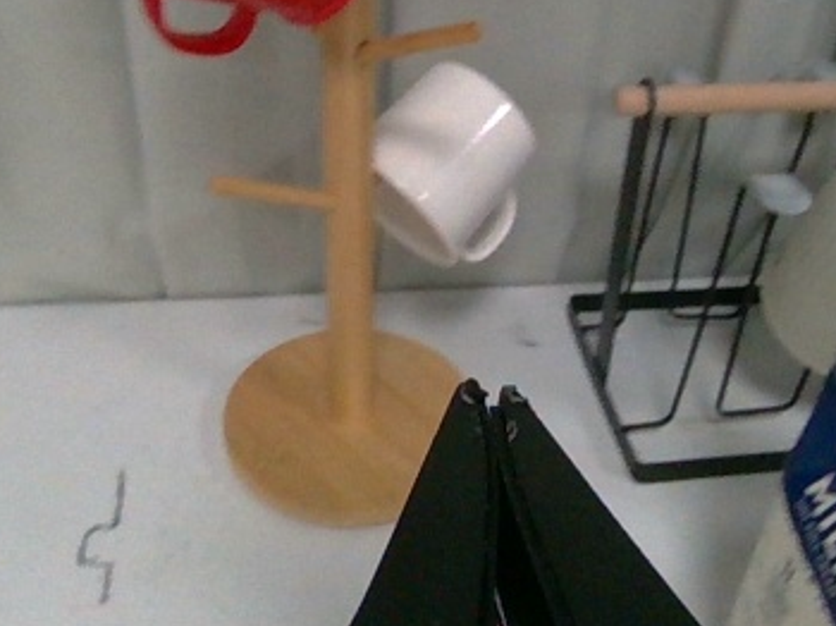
[request] i need the depth for the cup at 455,146
Answer in a sentence.
[reply] The cup at 455,146 lies at roughly 413 mm from the camera.
[request] The cup at 455,146 — how wide is it in reality? Answer in a sentence.
[reply] Side to side, the width of the cup at 455,146 is about 84 mm.
